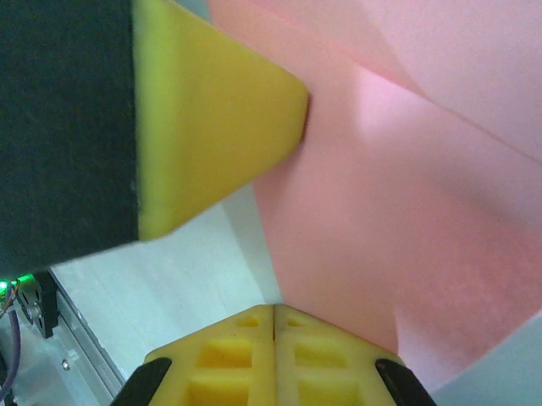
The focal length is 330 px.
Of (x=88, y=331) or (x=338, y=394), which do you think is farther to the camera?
(x=88, y=331)

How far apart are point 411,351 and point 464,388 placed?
11mm

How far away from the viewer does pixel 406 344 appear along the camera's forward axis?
71mm

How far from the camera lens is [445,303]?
0.208ft

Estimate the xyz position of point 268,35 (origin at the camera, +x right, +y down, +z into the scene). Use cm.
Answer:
(0.0, -3.8, 7.4)

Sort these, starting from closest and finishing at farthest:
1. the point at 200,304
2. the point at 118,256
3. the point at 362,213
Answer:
the point at 362,213 < the point at 200,304 < the point at 118,256

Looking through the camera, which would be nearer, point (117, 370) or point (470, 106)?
point (470, 106)

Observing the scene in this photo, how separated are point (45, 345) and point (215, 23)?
14.14 inches

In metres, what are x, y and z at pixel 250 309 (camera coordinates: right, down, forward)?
(-0.005, 0.028, 0.086)

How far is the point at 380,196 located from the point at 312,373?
36 mm

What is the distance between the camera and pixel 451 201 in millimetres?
58

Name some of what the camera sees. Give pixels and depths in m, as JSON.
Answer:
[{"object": "sheet", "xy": [406, 211], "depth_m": 0.064}, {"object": "bare table", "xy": [186, 271], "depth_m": 0.122}]

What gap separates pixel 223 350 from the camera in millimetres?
73

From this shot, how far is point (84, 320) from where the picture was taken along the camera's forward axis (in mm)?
224

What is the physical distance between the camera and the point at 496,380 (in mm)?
60

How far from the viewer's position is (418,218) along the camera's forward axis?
0.063m

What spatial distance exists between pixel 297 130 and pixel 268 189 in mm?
21

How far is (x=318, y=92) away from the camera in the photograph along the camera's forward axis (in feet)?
0.229
